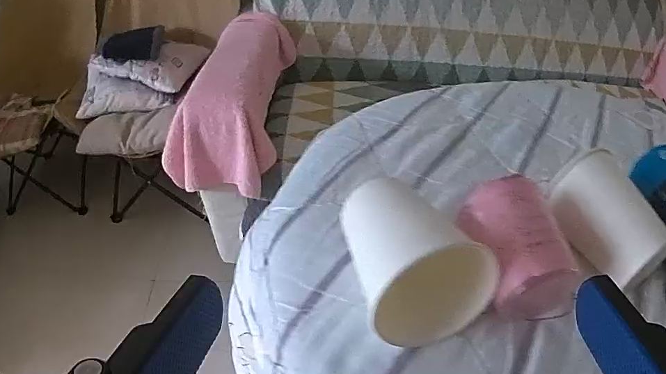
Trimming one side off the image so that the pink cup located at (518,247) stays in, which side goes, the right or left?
Left
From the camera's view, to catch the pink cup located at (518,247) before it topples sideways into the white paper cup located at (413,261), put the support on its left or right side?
Left
